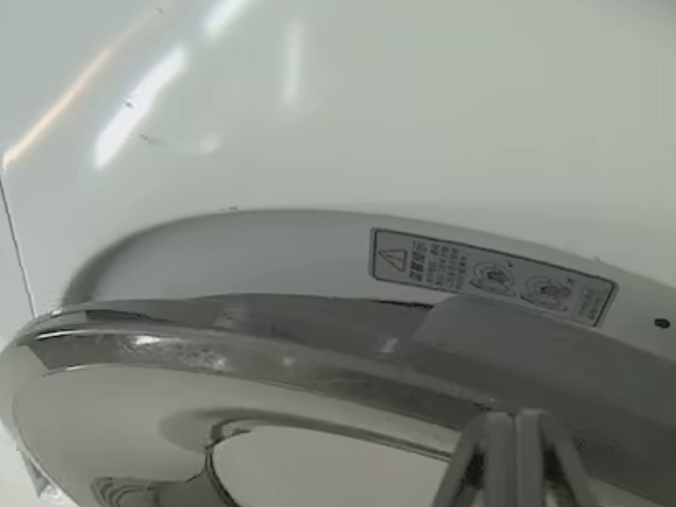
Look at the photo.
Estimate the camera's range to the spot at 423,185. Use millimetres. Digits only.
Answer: 207
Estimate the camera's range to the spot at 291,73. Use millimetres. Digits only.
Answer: 204
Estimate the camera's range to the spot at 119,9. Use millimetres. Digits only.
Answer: 217
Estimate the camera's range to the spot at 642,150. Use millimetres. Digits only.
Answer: 169
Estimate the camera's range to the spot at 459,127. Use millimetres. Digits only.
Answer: 190
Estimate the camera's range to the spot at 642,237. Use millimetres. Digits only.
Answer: 184
